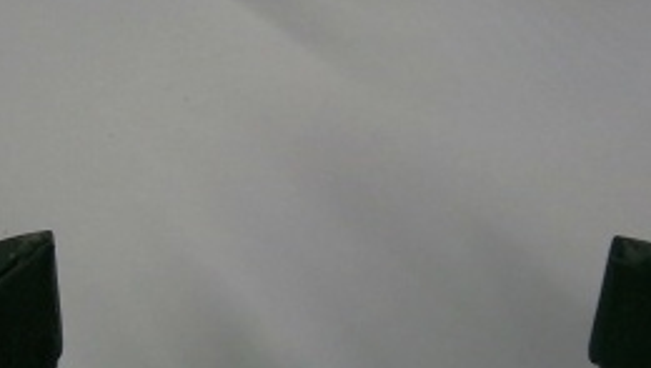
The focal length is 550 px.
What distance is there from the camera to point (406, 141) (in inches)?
7.62

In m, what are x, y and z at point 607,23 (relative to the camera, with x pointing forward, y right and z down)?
(0.224, 0.107, -0.061)

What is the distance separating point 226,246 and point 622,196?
4.83 inches

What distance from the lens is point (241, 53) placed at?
0.228 meters

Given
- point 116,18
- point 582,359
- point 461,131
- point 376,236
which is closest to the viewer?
point 582,359

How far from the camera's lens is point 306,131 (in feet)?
0.654

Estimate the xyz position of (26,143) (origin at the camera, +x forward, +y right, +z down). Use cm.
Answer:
(20.5, -11.9, -1.6)

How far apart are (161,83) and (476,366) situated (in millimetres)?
158

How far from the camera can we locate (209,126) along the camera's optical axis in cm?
20.4

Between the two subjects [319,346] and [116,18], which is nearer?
[319,346]

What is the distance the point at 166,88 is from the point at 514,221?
0.140m

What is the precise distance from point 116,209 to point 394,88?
11.1 cm

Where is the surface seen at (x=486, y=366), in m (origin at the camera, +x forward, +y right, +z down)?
(0.146, 0.042, 0.048)

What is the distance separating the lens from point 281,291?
0.162m

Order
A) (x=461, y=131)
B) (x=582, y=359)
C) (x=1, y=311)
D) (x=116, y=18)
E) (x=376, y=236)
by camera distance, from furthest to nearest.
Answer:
(x=116, y=18) → (x=461, y=131) → (x=376, y=236) → (x=582, y=359) → (x=1, y=311)

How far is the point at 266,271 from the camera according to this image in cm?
16.6

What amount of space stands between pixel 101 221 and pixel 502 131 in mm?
141

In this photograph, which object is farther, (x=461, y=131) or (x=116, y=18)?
(x=116, y=18)

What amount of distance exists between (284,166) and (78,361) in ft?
0.298

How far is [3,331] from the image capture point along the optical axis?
6.8 centimetres

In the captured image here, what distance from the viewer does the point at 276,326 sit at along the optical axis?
0.155 metres

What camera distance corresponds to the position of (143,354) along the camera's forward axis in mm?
151

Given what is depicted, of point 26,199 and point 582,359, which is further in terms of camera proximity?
point 26,199
